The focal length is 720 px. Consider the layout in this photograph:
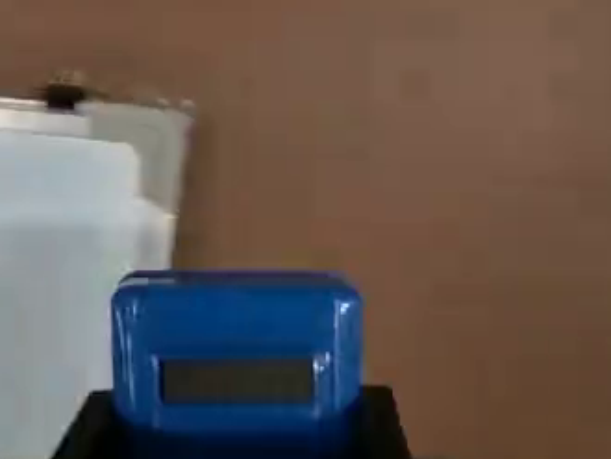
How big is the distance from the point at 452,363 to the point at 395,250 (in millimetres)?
65

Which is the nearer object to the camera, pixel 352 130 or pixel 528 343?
pixel 352 130

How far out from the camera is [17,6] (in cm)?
31.0

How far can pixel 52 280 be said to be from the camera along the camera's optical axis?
1.060 ft

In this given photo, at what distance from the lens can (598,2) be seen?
348 mm

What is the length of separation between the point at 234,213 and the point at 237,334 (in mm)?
200

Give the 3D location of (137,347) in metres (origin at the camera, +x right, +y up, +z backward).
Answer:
(-0.033, -0.023, -0.141)

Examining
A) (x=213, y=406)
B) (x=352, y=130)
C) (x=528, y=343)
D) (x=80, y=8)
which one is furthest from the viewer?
(x=528, y=343)

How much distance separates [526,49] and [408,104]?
6.5 centimetres

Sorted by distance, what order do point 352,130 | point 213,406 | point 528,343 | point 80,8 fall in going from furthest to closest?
point 528,343
point 352,130
point 80,8
point 213,406

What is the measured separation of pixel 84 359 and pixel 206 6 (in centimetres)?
17.2

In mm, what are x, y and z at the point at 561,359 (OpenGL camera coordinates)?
(130, -66, -375)

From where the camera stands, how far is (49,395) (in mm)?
332

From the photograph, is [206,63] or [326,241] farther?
[326,241]

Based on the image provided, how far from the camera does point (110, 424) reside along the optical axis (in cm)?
13.6

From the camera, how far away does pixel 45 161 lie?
313mm

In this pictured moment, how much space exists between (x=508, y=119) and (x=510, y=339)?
0.111m

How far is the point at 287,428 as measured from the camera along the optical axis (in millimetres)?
143

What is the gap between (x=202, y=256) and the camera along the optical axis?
1.117 ft

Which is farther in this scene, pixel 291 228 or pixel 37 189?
pixel 291 228

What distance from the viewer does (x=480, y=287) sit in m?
0.363

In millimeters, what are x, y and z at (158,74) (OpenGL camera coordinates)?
(-68, 71, -324)

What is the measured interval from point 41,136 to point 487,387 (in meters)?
0.248
